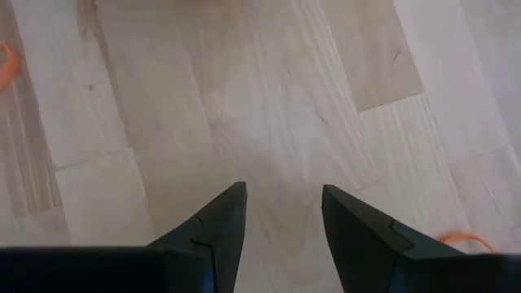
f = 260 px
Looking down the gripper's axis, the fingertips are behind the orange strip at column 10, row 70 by 0.07 metres.
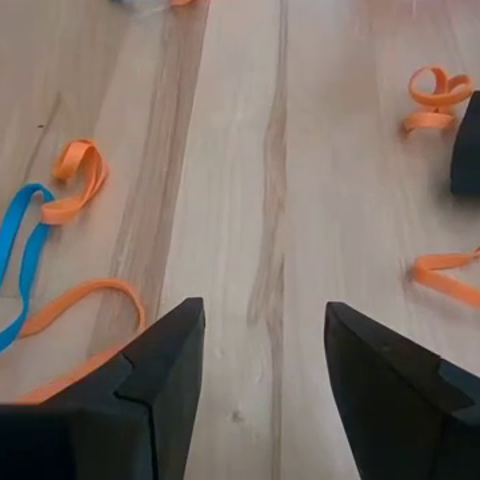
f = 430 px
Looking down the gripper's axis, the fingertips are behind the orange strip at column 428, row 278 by 0.05 metres.
